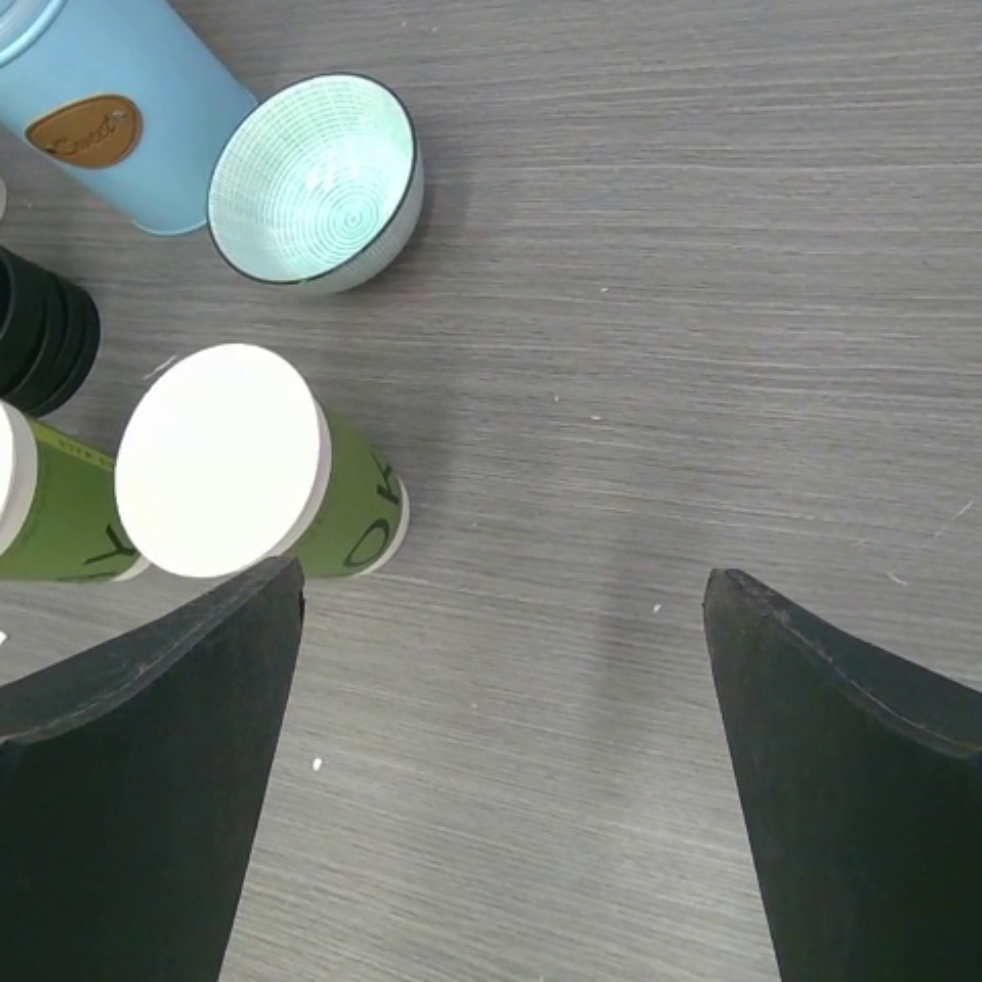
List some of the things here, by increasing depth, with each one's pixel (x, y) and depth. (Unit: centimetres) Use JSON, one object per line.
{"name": "green paper cup", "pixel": [230, 463], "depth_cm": 29.3}
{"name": "green paper cup", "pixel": [320, 189], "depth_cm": 41.9}

